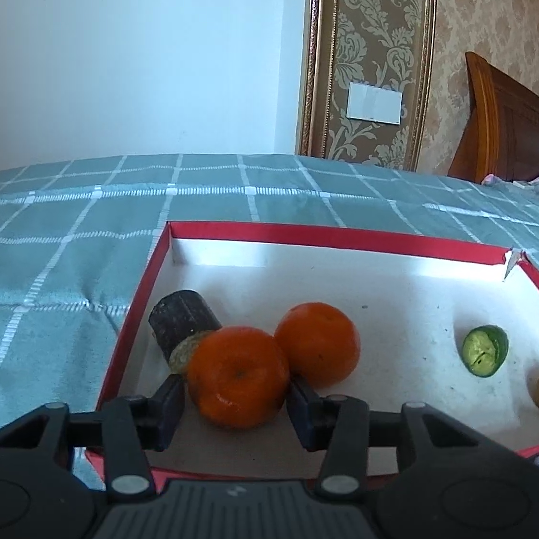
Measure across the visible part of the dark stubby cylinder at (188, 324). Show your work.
True size: about 3.1 cm
Opposite edges: (159, 345), (210, 309)
Size in the image = sqrt((210 - 159)^2 + (345 - 309)^2) = 62 px
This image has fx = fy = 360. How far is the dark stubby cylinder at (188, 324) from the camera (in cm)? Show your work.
Distance from the camera = focal length * true size / size in the image = 360 * 3.1 / 62 = 18.0 cm
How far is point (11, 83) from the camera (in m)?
0.53
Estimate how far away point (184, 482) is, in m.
0.06
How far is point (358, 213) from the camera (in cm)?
37.5
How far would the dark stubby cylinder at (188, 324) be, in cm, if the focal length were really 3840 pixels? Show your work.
Distance from the camera = focal length * true size / size in the image = 3840 * 3.1 / 62 = 192.0 cm
